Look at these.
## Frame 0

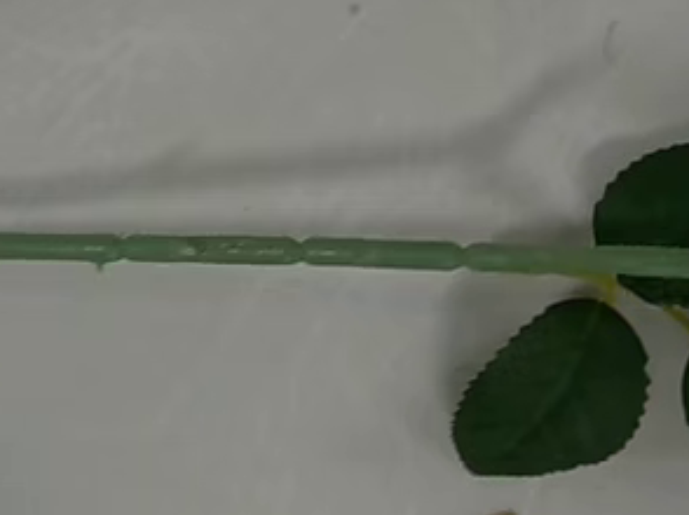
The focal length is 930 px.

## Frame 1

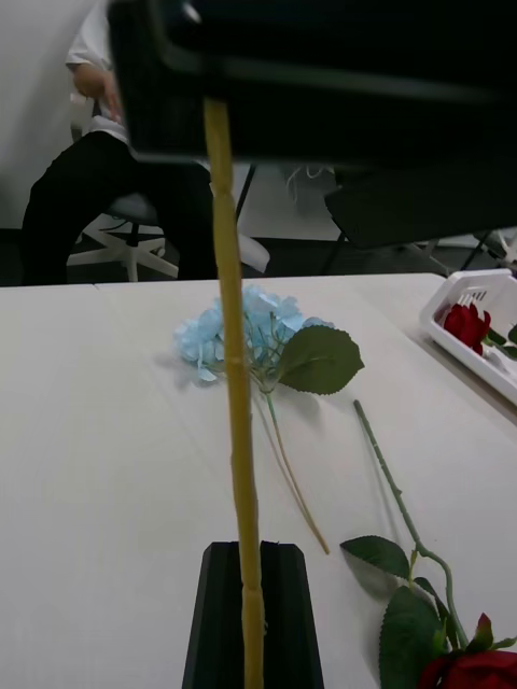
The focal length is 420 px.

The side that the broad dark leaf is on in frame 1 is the right.
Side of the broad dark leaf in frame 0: right.
